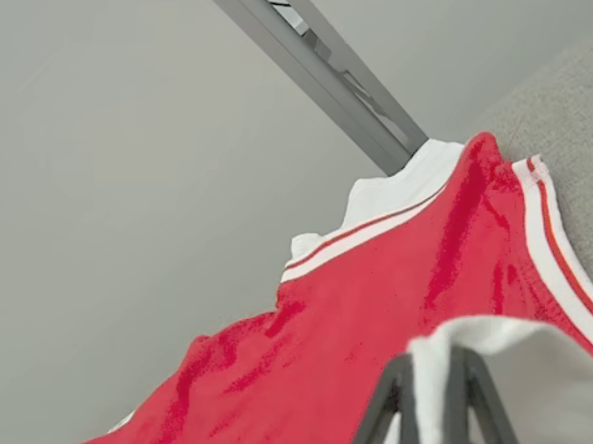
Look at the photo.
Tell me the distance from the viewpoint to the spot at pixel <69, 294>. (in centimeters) 86.3 centimeters
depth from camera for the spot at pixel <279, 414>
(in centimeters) 32.8 centimeters
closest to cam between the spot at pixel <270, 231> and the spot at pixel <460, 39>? The spot at pixel <460, 39>
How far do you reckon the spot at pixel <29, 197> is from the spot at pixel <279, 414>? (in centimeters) 53.9 centimeters
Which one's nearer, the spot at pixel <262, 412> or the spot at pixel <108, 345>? The spot at pixel <262, 412>
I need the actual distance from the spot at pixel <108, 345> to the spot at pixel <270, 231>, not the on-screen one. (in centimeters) 30.0 centimeters
